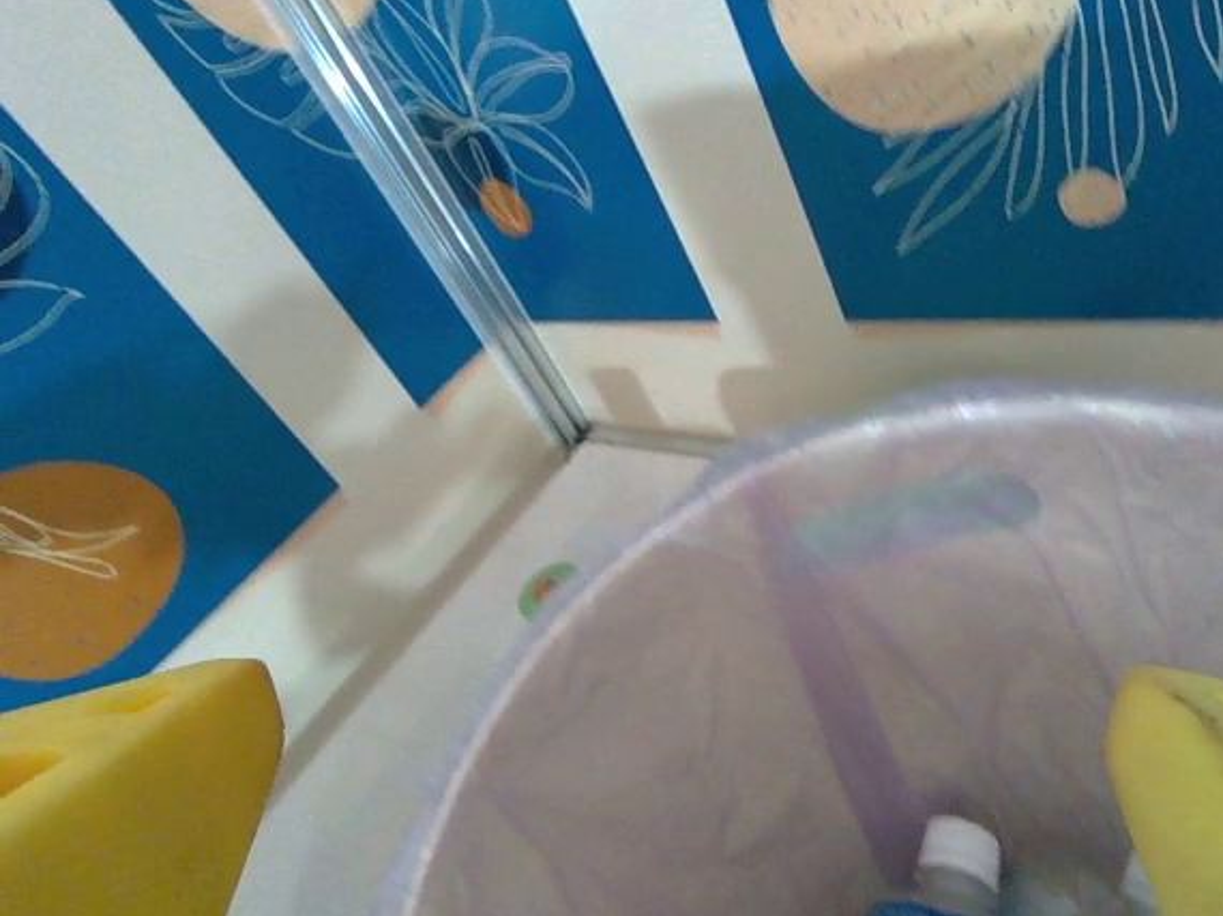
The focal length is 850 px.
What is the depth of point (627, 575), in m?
0.26
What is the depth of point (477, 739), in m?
0.23
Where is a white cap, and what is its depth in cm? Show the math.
Location: (955, 844)
Endpoints: (925, 838), (997, 859)
Size in the image = sqrt((997 - 925)^2 + (859 - 838)^2) = 75 px
Actual size: about 2.9 cm
Distance from the camera = focal length * actual size / size in the image = 850 * 2.9 / 75 = 32.9 cm
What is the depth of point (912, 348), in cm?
62.4
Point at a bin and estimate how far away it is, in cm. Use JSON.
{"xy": [885, 627], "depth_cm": 28.9}
